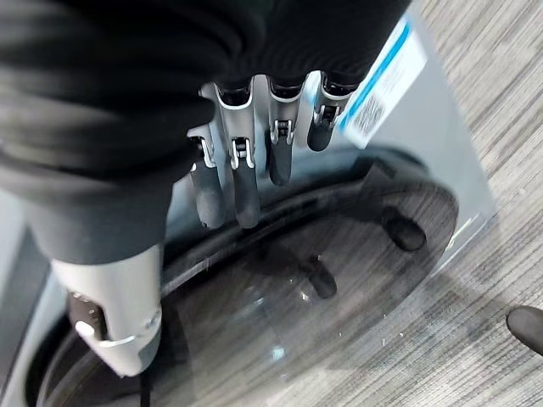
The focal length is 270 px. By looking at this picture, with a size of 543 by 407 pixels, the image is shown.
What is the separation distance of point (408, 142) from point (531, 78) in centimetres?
56.7

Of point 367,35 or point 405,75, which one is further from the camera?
point 405,75

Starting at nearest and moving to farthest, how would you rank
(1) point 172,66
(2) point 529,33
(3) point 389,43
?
(1) point 172,66 < (3) point 389,43 < (2) point 529,33

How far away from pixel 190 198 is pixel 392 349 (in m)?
0.687

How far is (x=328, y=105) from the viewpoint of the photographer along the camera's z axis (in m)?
0.122

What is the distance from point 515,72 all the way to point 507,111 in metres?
0.081

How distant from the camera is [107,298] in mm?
66

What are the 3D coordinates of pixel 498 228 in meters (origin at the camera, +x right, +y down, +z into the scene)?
(0.474, 0.024, 0.529)

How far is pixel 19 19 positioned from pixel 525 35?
2.682ft

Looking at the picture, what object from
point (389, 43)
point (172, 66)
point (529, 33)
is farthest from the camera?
point (529, 33)

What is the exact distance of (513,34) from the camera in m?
0.534

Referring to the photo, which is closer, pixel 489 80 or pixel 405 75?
pixel 405 75

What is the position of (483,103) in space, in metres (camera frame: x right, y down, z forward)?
(0.469, -0.237, 0.558)

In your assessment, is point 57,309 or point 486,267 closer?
point 57,309

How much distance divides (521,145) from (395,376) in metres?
0.549

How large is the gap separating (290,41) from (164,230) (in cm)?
5.4

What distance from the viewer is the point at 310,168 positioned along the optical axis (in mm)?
166

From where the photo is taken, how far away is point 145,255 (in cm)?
6.4

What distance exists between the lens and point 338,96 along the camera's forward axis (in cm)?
11.4

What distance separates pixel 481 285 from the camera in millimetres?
543

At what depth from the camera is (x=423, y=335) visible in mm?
600

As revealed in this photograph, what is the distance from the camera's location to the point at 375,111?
163 millimetres

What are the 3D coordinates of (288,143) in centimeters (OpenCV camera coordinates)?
(1.6, -3.8, 13.8)
